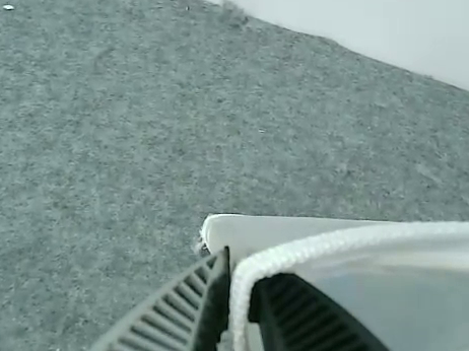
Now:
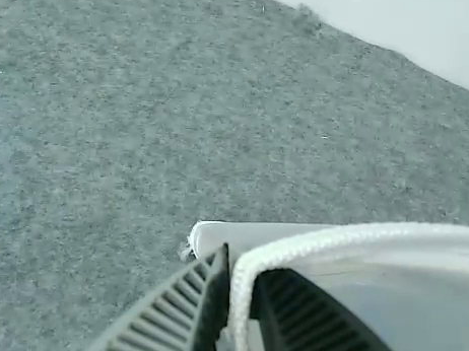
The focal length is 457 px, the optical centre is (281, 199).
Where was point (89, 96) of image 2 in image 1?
[8, 117]
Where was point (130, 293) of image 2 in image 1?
[69, 317]
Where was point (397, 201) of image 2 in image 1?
[340, 186]
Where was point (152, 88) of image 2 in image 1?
[76, 101]
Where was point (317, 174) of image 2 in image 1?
[256, 169]
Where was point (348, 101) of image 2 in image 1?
[282, 92]
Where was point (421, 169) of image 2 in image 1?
[361, 151]
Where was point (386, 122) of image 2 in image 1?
[322, 108]
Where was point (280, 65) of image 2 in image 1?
[209, 63]
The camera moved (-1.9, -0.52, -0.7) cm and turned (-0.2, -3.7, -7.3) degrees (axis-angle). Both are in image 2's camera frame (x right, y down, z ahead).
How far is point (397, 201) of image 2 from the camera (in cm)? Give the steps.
In image 1: (340, 186)
Lens distortion: small
Without the rotation = (340, 186) rotated by (0.2, 3.7, 7.3) degrees = (372, 194)
Shift in x = 372 − 397 = -25 px
Pixels from centre = 372 − 281 = 91 px
Depth = (focal length × move right − pixels from centre × move ahead) ÷ shift = (457 × (-1.9) − 91 × (-0.7)) ÷ (-25) = (-868.3 − (-63.7)) ÷ (-25) = -804.6 ÷ (-25) = 32.2 cm
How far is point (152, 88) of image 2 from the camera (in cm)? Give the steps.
In image 1: (76, 101)
Lens distortion: small
Without the rotation = (76, 101) rotated by (0.2, 3.7, 7.3) degrees = (124, 79)
Shift in x = 124 − 152 = -28 px
Pixels from centre = 124 − 281 = -157 px
Depth = (focal length × move right − pixels from centre × move ahead) ÷ shift = (457 × (-1.9) − (-157) × (-0.7)) ÷ (-28) = (-868.3 − 109.9) ÷ (-28) = -978.2 ÷ (-28) = 34.9 cm
